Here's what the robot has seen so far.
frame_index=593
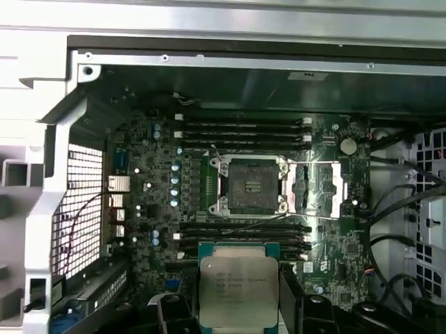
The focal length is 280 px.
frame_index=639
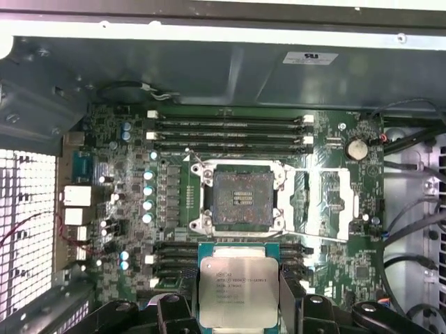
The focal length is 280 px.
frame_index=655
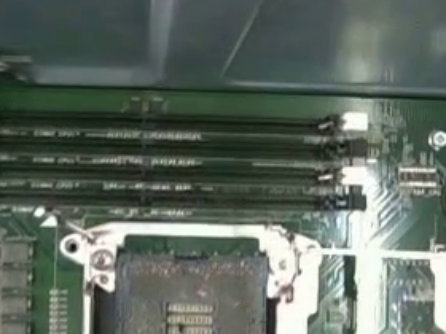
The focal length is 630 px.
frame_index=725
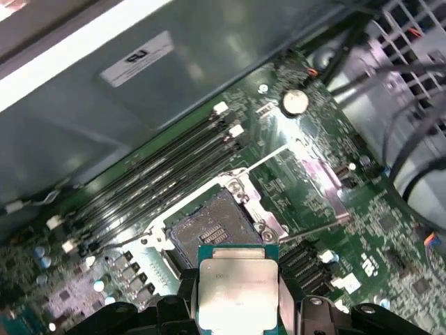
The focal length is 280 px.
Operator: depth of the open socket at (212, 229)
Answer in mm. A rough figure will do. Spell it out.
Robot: two hundred fifteen millimetres
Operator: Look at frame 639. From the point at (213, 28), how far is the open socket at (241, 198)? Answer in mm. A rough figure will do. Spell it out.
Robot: one hundred seventy-four millimetres
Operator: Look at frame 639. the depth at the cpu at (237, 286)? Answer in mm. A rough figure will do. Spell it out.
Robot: one hundred fifty millimetres
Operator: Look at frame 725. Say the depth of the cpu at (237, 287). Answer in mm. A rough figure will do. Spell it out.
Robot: one hundred forty-nine millimetres
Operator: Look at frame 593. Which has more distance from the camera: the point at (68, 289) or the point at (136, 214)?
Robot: the point at (136, 214)
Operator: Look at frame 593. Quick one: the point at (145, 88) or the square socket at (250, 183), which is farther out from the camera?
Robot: the square socket at (250, 183)
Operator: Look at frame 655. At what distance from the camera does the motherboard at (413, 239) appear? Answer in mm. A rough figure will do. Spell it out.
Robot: two hundred sixty-two millimetres
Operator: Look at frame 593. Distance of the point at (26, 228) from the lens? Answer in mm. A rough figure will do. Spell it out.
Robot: one hundred seventy-two millimetres
